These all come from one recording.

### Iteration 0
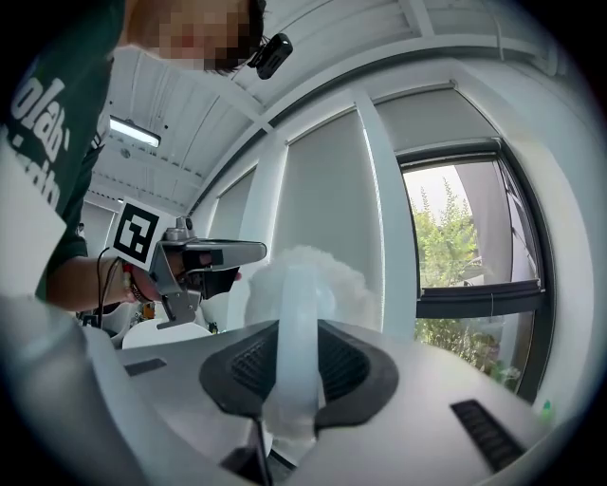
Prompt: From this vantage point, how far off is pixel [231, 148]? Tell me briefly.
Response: It's roughly 1.40 metres from the lens.


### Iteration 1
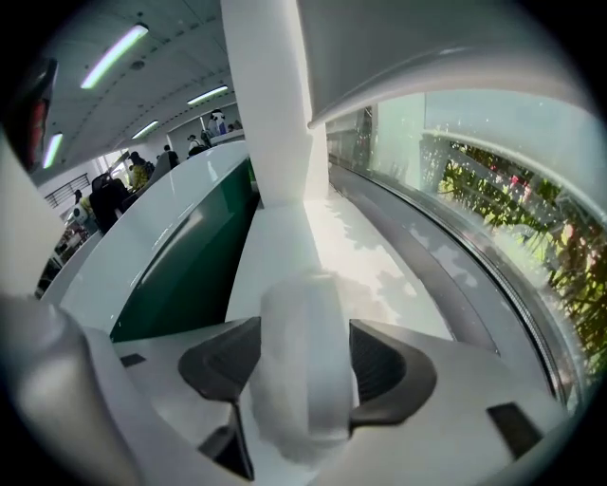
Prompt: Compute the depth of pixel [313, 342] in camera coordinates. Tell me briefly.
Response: I'd estimate 0.14 metres.

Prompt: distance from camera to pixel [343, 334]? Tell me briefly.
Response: It's roughly 0.14 metres from the lens.

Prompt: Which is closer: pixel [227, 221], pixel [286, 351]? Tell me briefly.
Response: Pixel [286, 351].

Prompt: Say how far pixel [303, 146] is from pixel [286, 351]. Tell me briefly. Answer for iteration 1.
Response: I get 0.42 metres.

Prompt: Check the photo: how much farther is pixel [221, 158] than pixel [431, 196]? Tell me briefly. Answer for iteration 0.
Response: Pixel [221, 158] is farther by 0.96 metres.

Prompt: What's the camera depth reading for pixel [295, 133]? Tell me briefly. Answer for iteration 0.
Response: The camera is 1.15 metres from pixel [295, 133].

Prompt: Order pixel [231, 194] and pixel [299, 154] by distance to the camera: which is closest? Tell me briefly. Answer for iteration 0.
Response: It's pixel [299, 154].

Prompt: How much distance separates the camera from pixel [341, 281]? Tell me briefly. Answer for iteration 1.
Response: Approximately 0.19 metres.

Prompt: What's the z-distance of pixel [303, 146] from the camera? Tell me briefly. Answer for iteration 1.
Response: I'd estimate 0.33 metres.

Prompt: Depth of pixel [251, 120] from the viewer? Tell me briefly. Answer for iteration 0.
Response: About 1.23 metres.

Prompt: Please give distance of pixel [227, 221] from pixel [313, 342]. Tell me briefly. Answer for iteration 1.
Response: Estimated: 0.31 metres.

